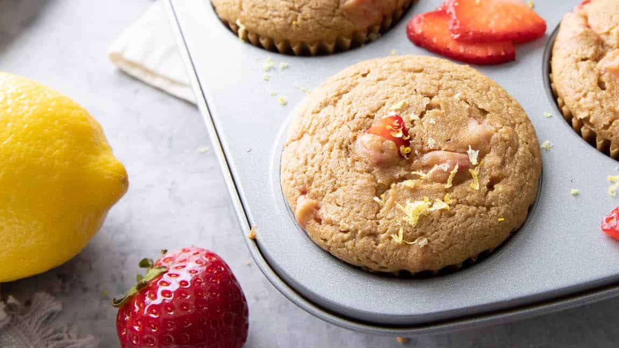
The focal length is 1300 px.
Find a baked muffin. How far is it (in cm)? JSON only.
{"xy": [410, 164], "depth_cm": 39.0}
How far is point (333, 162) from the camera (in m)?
0.39
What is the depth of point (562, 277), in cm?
37.2
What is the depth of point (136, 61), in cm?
46.9
